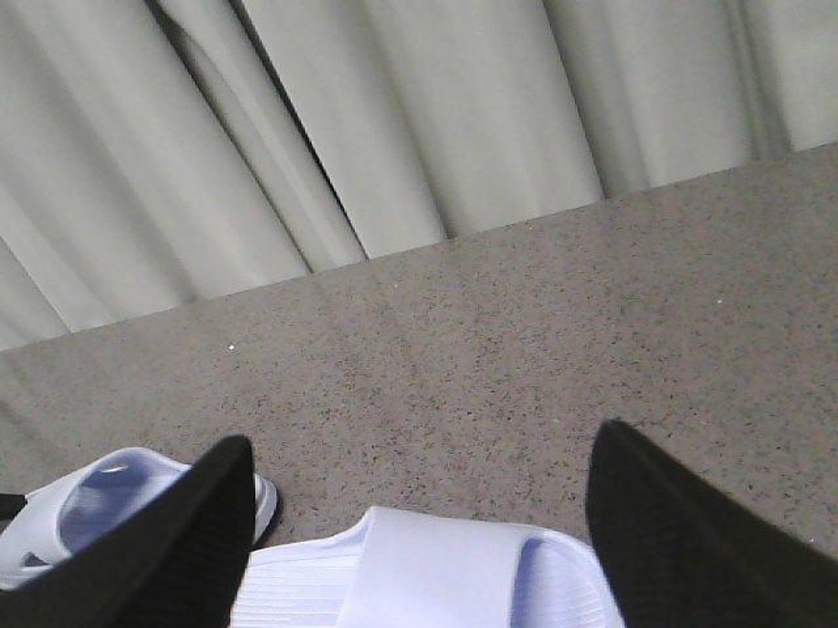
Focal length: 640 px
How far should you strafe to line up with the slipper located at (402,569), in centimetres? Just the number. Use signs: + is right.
-0.8
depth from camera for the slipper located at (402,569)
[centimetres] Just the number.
29.8
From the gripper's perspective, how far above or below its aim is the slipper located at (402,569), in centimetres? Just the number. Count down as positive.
+15.1
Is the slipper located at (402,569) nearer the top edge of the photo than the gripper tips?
no
